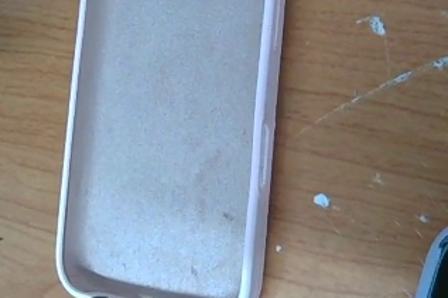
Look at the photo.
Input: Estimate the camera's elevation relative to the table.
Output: It's 16.6 cm up.
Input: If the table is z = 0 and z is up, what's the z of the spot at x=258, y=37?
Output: Its height is 0.0 cm.
